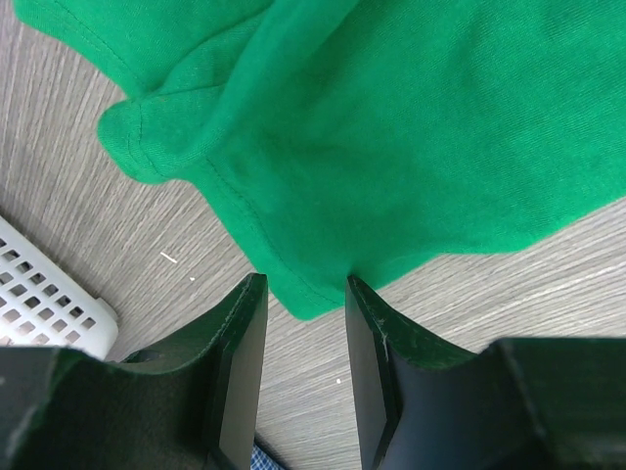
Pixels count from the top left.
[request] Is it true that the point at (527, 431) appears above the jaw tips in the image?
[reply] no
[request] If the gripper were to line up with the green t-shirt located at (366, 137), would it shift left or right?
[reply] right
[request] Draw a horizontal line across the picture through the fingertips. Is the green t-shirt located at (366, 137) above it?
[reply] yes
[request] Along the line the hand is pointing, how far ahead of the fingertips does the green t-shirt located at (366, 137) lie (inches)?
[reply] 1.1 in
